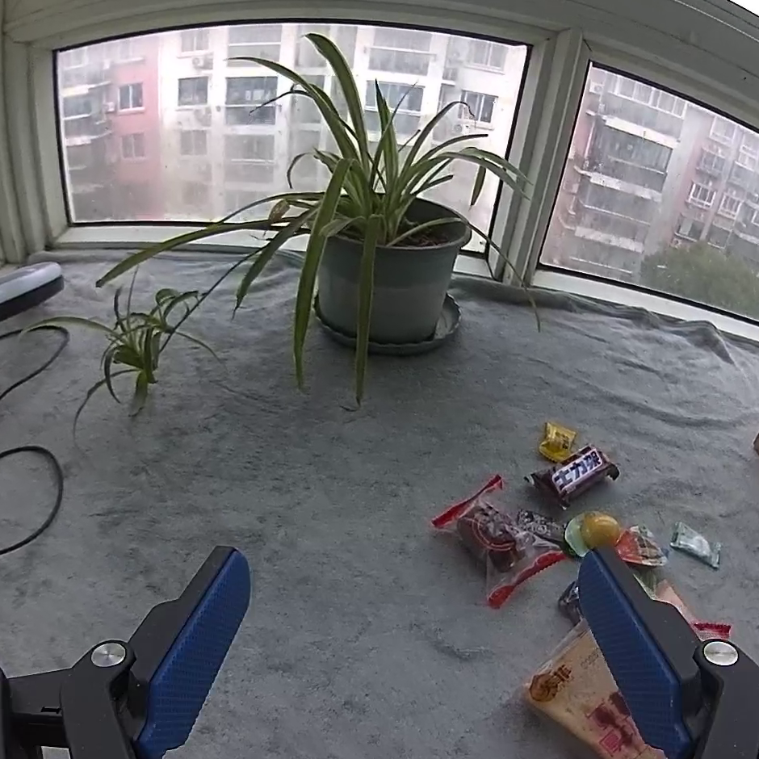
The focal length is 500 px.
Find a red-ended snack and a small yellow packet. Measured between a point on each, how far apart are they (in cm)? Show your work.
Red-ended snack: at (511, 554), depth: about 30.1 cm
Small yellow packet: at (555, 445), depth: about 39.9 cm
Difference across the image: about 8.5 cm
Depth difference = 39.9 - 30.1 = 9.8 cm
Straight-line distance = sqrt(difference across the image^2 + depth difference^2) = sqrt(8.5^2 + 9.8^2) = 13.0 cm
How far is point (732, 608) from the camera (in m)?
0.303
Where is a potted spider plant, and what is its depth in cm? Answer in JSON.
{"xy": [394, 281], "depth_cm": 41.7}
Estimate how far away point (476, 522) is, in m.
0.309
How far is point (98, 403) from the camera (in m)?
0.372
